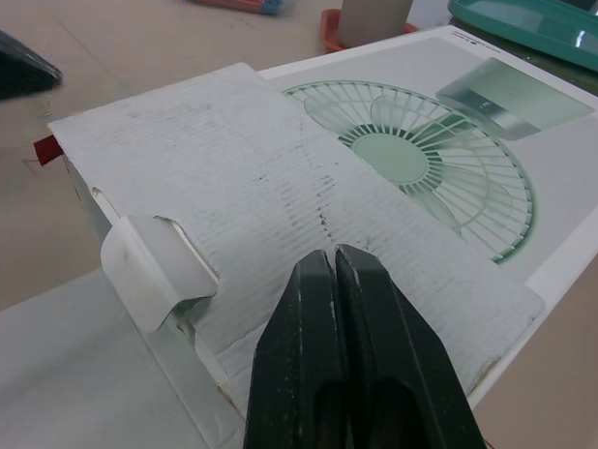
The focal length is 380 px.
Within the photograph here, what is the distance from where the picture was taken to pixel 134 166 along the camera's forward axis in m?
0.12

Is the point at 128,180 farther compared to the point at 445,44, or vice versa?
the point at 445,44

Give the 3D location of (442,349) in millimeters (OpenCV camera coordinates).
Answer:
(25, 22, 65)

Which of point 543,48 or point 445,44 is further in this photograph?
point 543,48

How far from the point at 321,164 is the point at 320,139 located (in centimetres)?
1.4

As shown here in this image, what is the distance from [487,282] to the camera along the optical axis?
0.11 meters

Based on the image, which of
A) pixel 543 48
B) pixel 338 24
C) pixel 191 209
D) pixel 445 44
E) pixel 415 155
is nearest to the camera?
pixel 191 209

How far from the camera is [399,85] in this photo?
0.19 m

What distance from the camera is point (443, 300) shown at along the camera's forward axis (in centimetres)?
10.7

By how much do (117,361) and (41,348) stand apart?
0.03 meters

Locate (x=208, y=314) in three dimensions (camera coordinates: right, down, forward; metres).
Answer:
(-0.022, 0.022, 0.093)

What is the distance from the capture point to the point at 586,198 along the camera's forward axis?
0.479ft

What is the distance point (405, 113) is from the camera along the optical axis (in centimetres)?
17.1

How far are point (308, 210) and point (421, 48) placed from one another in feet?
0.52

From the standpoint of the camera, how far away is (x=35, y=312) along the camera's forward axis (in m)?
0.17

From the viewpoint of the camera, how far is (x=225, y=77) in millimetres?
161

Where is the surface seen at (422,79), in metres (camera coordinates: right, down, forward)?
(0.063, -0.074, 0.195)

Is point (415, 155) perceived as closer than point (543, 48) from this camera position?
Yes

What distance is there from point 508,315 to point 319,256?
54 millimetres

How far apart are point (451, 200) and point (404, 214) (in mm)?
24

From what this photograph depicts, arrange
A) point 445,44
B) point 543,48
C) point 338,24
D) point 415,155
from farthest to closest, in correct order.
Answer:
point 338,24
point 543,48
point 445,44
point 415,155

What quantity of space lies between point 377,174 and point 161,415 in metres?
0.13

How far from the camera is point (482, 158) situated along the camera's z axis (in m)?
0.15
